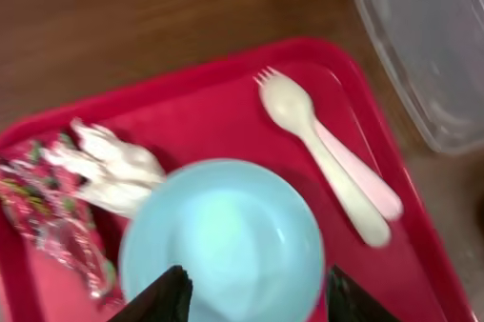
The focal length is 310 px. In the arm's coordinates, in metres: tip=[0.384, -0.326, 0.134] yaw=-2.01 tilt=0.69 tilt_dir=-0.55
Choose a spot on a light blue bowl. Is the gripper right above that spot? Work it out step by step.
Light blue bowl: at (225, 223)
Spot straight below the gripper: (241, 259)
Error right in the picture: about -0.012 m
Error up in the picture: about 0.026 m
Picture right, in the arm's axes = (cos(yaw), sin(yaw)) = (cos(-2.01), sin(-2.01)) = (-0.425, -0.905)
Picture up, in the arm's axes = (-sin(yaw), cos(yaw)) = (0.905, -0.425)
Move = error right * picture right + error up * picture up = -0.012 * (-0.425, -0.905) + 0.026 * (0.905, -0.425) = (0.029, 0.000) m
New position = tip + move = (0.384, -0.326) + (0.029, 0.000) = (0.413, -0.326) m
Length of the move = sqrt(0.029^2 + 0.000^2) = 0.029 m
Lined up (within 0.02 m)? 0.029 >= 0.02, so no
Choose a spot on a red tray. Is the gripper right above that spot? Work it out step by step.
Red tray: at (191, 113)
Spot straight below the gripper: (241, 259)
Error right in the picture: about -0.043 m
Error up in the picture: about 0.115 m
Picture right, in the arm's axes = (cos(yaw), sin(yaw)) = (cos(-2.01), sin(-2.01)) = (-0.425, -0.905)
Picture up, in the arm's axes = (-sin(yaw), cos(yaw)) = (0.905, -0.425)
Move = error right * picture right + error up * picture up = -0.043 * (-0.425, -0.905) + 0.115 * (0.905, -0.425) = (0.122, -0.010) m
New position = tip + move = (0.384, -0.326) + (0.122, -0.010) = (0.506, -0.336) m
Length of the move = sqrt(0.122^2 + (-0.010)^2) = 0.122 m
Lined up (within 0.02 m)? 0.122 >= 0.02, so no
